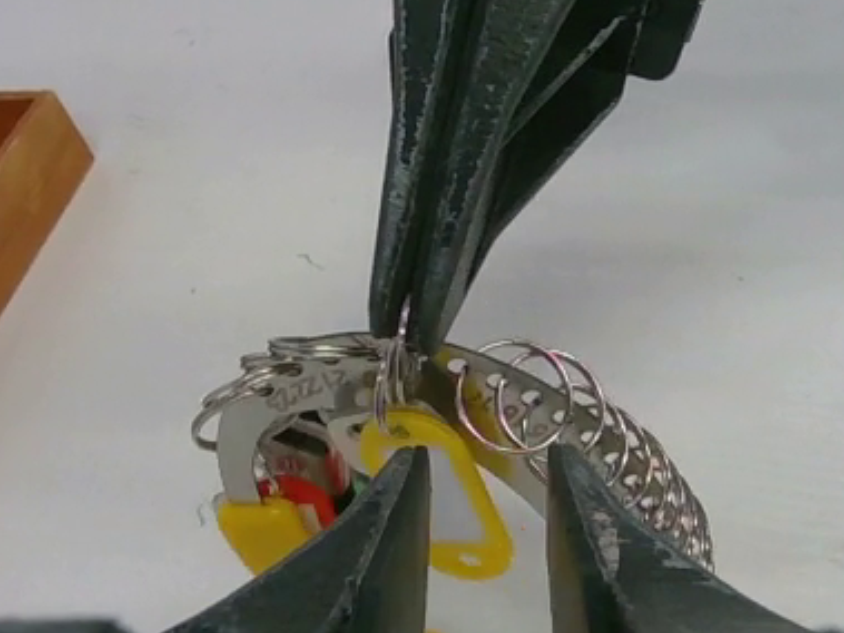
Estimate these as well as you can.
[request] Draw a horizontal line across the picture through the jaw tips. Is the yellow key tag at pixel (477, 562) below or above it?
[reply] below
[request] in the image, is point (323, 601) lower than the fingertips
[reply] yes
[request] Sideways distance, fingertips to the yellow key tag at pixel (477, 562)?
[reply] left by 2mm
